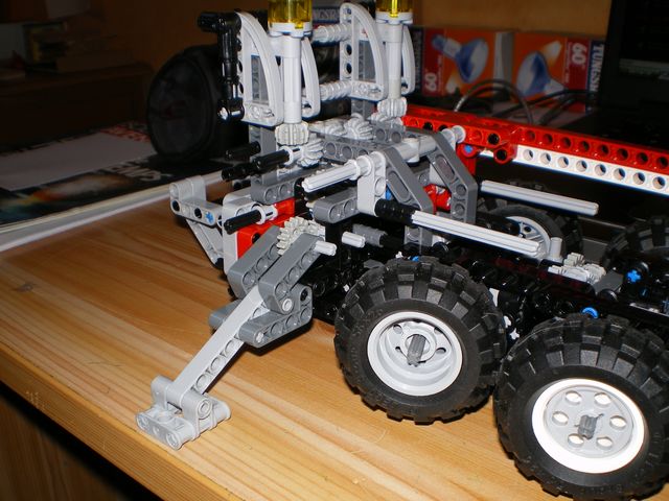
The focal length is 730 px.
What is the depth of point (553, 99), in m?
0.666
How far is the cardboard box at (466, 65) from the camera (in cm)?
79.1
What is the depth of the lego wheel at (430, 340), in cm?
25.5
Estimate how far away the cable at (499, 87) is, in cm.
65.0
